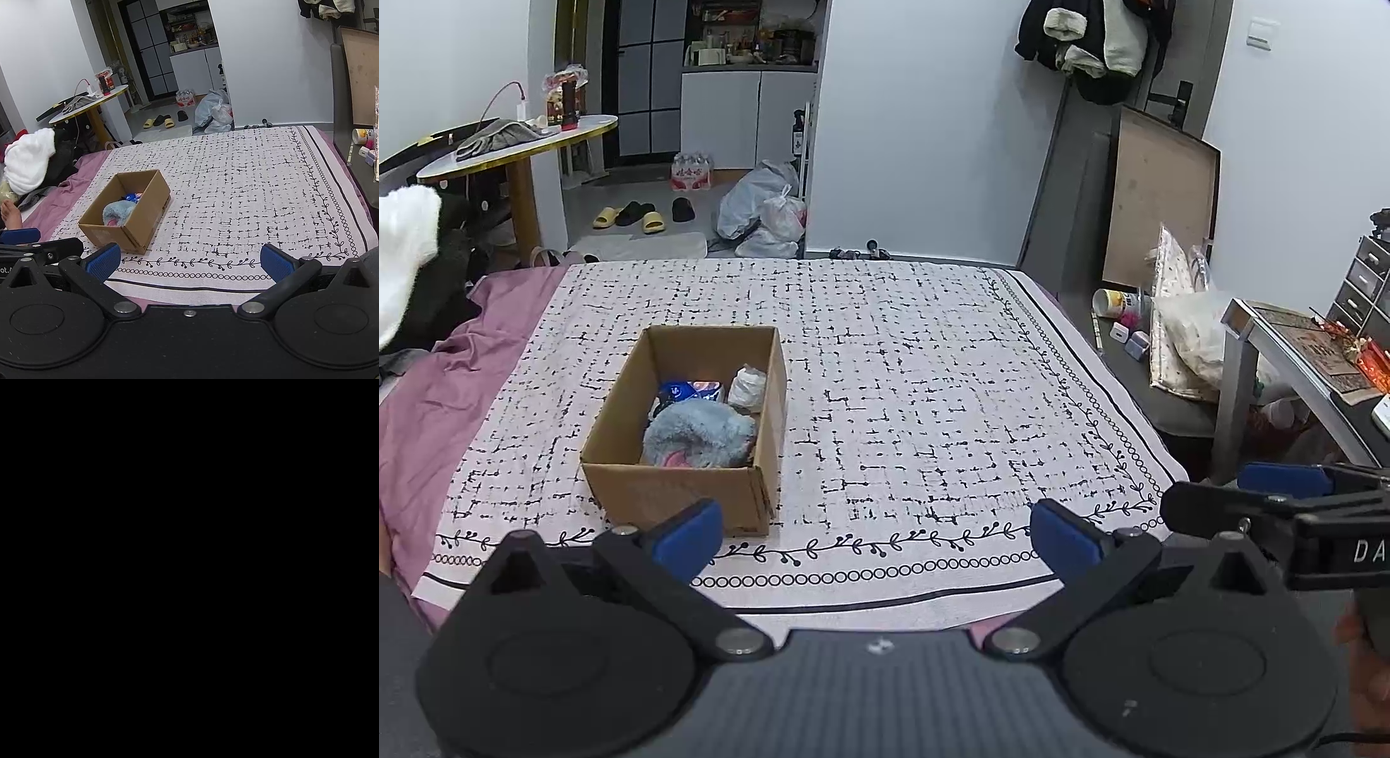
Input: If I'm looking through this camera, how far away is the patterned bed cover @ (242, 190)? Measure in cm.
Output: It's about 57.5 centimetres away.
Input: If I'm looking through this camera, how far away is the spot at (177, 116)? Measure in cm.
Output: It's about 255.2 centimetres away.
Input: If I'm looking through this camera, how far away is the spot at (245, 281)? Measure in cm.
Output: It's about 37.0 centimetres away.
